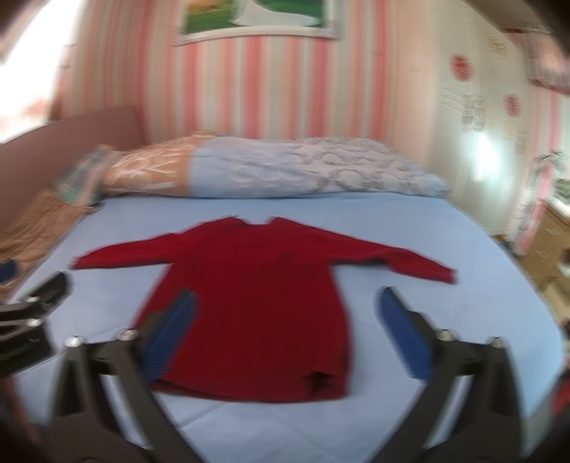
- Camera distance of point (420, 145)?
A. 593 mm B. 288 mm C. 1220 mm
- C
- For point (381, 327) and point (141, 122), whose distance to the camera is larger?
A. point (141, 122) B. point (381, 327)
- A
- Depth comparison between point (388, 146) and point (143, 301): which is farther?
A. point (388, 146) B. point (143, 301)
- A
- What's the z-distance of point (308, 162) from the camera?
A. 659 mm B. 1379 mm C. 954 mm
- C
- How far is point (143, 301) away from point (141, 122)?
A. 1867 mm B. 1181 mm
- A
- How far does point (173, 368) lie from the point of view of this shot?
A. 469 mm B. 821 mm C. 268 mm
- C
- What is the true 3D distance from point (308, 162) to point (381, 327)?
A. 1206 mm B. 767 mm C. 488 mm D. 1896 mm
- B
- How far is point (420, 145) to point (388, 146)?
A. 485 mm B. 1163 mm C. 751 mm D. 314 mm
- A
